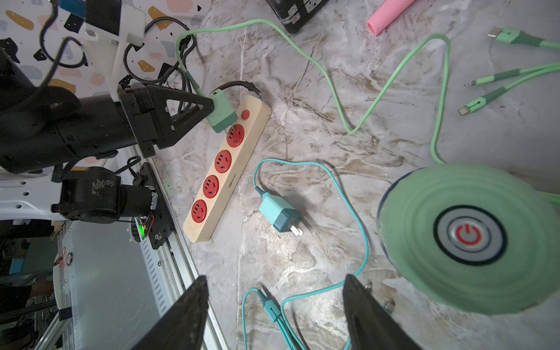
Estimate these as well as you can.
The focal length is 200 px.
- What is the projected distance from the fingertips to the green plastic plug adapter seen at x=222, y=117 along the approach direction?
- About 9.0 inches.
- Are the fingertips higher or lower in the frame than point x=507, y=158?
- Lower.
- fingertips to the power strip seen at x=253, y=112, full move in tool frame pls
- Left by 1.5 inches, up by 1.2 inches, forward by 10.0 inches.
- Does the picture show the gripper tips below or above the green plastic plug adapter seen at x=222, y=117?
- Below.
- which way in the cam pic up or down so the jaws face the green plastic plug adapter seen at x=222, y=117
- Up.
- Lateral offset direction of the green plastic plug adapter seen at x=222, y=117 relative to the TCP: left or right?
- Left.
